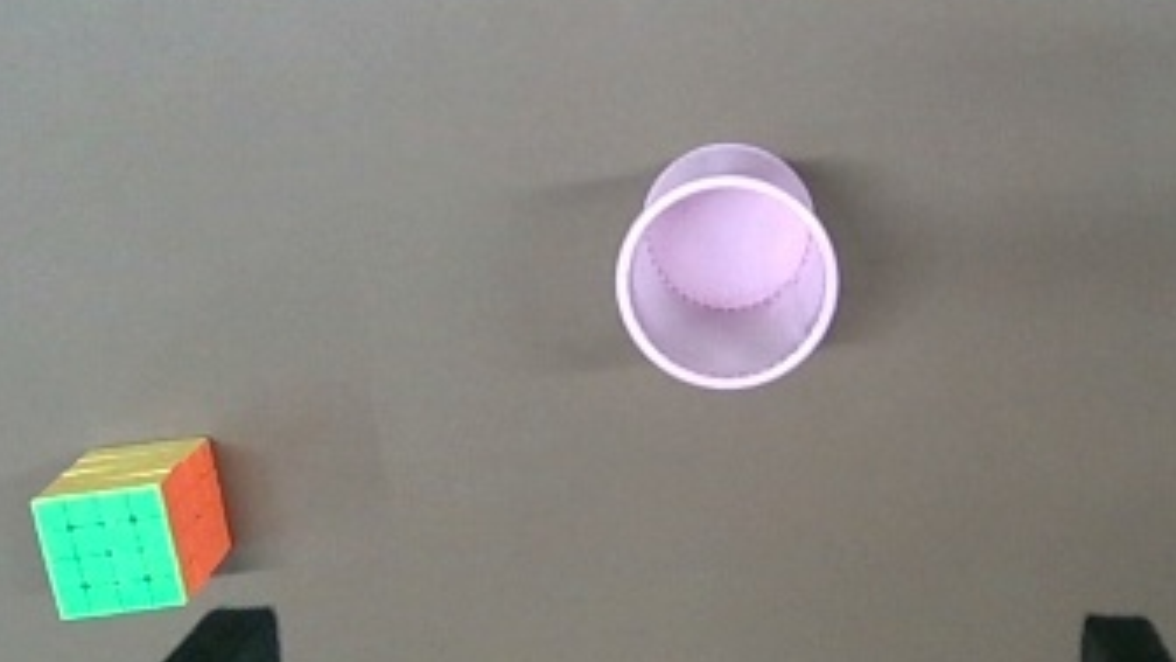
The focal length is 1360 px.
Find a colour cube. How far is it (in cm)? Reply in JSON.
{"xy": [131, 523], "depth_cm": 61.2}
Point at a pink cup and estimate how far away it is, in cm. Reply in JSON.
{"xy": [729, 278], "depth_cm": 64.5}
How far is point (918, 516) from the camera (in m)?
0.682
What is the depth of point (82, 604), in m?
0.620
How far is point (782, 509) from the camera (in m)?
0.680
